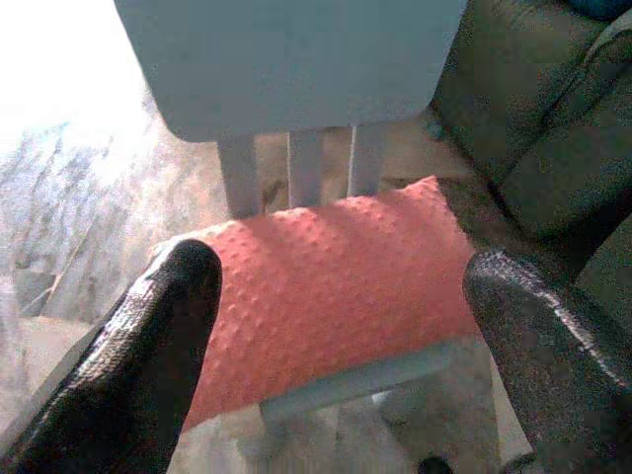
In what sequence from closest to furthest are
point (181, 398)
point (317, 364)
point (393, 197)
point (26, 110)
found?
point (181, 398)
point (317, 364)
point (393, 197)
point (26, 110)

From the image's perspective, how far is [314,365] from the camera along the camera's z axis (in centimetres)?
45.8

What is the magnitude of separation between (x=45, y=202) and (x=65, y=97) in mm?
417

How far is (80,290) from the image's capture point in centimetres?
88.2

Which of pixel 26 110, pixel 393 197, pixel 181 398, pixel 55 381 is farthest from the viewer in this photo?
pixel 26 110

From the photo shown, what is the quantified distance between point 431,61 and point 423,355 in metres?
0.370

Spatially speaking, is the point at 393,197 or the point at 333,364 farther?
the point at 393,197

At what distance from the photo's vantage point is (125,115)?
120.0 cm

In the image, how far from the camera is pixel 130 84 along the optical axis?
1276 mm

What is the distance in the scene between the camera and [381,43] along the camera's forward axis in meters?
0.465

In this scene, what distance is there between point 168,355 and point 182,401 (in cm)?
1.6

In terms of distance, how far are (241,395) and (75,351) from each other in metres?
0.419

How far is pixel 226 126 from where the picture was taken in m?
0.485

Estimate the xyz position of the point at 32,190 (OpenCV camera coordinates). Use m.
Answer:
(-0.729, -0.119, 1.025)

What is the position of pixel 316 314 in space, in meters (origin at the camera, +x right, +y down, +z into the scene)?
(-0.003, 0.090, 0.469)

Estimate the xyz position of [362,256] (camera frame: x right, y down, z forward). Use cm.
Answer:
(5.5, 2.4, 51.2)

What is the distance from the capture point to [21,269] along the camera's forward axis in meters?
0.903

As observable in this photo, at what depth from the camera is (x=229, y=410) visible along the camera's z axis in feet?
1.476

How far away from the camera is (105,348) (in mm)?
62

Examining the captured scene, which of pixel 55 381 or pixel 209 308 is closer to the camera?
pixel 55 381

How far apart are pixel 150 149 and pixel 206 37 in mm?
798

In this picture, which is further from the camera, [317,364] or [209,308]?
[317,364]

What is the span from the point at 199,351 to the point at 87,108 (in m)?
1.366
